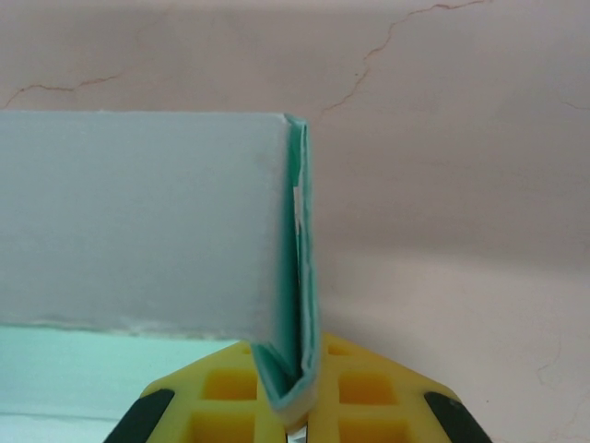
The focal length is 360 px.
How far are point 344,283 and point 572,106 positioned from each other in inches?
5.37

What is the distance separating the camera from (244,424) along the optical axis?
0.059m

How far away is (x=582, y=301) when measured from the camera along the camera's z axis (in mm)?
160

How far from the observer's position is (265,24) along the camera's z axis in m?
0.204

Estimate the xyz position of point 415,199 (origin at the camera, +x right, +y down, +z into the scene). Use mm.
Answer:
(60, -11, 178)

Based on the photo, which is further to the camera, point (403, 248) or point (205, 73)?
point (205, 73)

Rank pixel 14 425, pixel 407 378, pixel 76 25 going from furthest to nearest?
pixel 76 25, pixel 14 425, pixel 407 378

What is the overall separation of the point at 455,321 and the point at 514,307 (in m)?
0.027

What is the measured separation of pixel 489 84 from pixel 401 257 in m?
0.096

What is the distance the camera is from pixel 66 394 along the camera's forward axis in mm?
143

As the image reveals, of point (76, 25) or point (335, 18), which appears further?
point (76, 25)

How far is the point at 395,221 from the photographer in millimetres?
179

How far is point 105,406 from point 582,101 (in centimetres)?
25.0

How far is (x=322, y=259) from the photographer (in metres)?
0.183

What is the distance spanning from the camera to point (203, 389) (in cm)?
6.5

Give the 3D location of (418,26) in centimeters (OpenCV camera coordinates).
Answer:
(6.5, -10.2, 18.7)

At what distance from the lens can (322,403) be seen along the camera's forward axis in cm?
6.1

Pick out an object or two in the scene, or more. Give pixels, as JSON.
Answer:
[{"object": "box", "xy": [139, 212]}]
